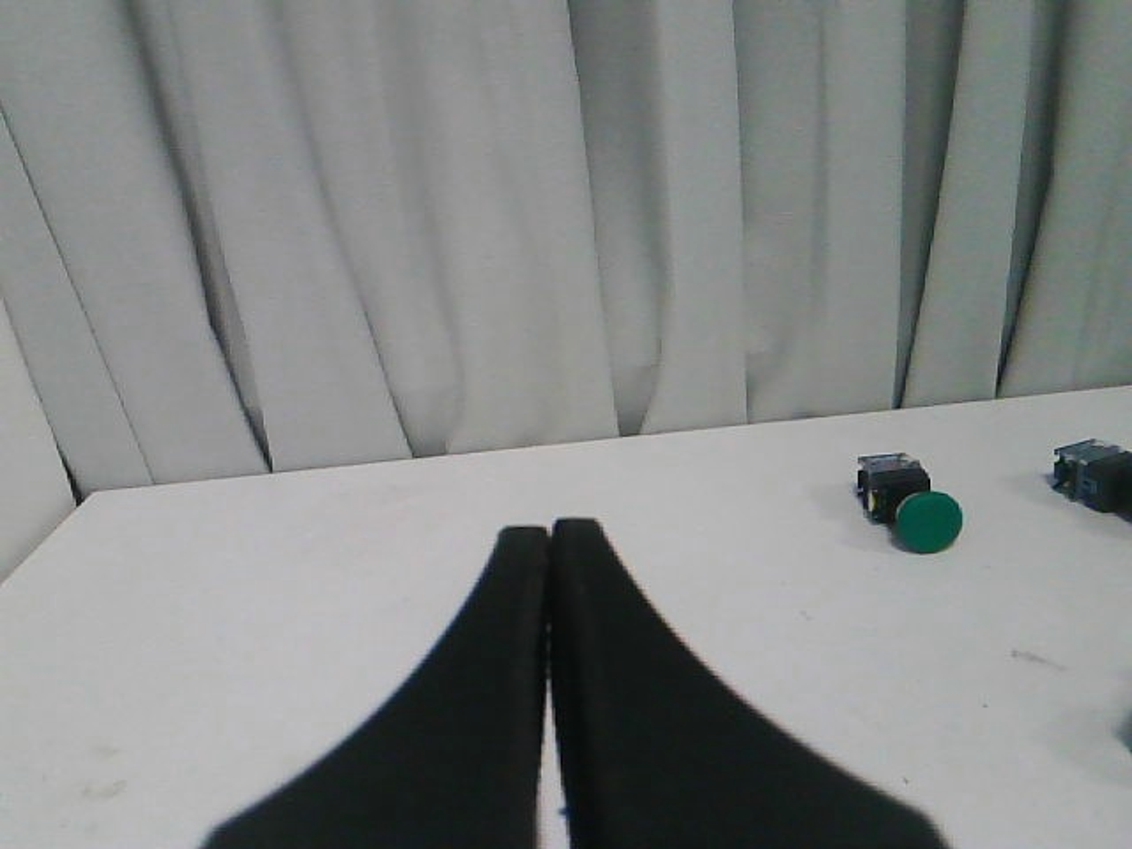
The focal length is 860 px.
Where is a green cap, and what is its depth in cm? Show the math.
Pixel: (929, 517)
Edge pixels: (895, 521), (961, 521)
Apparent span = 961 - 895 = 66 px
Real span ≈ 3.6 cm
Distance from the camera = focal length * real span / apparent span = 860 * 3.6 / 66 = 46.9 cm
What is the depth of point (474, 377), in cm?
66.5
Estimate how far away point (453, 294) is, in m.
0.635
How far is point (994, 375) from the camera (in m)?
0.694
